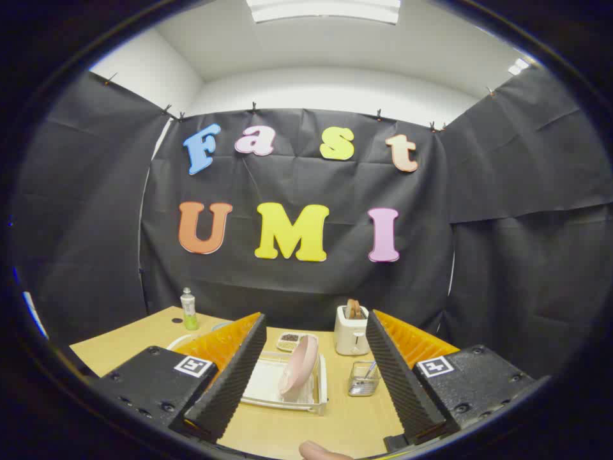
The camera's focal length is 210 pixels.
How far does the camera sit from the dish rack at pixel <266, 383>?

39.9 centimetres

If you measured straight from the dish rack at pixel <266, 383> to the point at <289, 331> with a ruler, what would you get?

38.1 centimetres

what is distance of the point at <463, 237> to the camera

84.5 centimetres

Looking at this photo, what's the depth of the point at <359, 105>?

112.6 centimetres

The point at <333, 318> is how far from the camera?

92.0 centimetres

